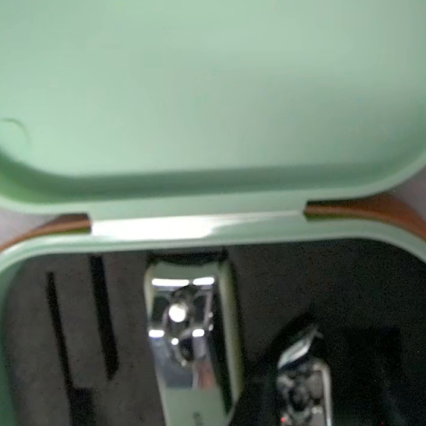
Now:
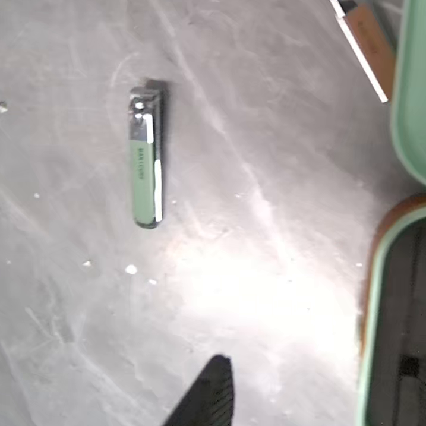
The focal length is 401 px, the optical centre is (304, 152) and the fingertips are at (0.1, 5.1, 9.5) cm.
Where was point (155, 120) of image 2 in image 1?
out of view
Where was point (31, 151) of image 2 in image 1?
out of view
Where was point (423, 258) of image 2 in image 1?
[70, 320]
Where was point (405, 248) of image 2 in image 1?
[32, 310]
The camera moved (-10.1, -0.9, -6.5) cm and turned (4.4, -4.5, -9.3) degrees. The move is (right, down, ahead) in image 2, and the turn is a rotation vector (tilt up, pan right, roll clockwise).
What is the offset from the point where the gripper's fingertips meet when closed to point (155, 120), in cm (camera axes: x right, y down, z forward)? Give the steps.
Same point in image 1: out of view, so can't triangulate
Depth ≈ 17.1 cm
Right of the camera = (x − centre x) × depth ÷ focal length = (155 − 304) × 17.1 ÷ 401 = -6.4 cm
Down from the camera = (y − centre y) × depth ÷ focal length = (120 − 152) × 17.1 ÷ 401 = -1.4 cm
From the fingertips = (right, down, depth) − fingertips = (-6.4, -1.4, 17.1) − (0.1, 5.1, 9.5) = (-6.5, -6.5, 7.6) cm
Between the fingers? no
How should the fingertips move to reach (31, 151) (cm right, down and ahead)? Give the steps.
Same point in image 1: out of view, so can't triangulate
Depth ≈ 18.5 cm
Right of the camera = (x − centre x) × depth ÷ focal length = (31 − 304) × 18.5 ÷ 401 = -12.6 cm
Down from the camera = (y − centre y) × depth ÷ focal length = (151 − 152) × 18.5 ÷ 401 = 0.0 cm
From the fingertips = (right, down, depth) − fingertips = (-12.6, 0.0, 18.5) − (0.1, 5.1, 9.5) = (-12.7, -5.1, 9.0) cm
Between the fingers? no
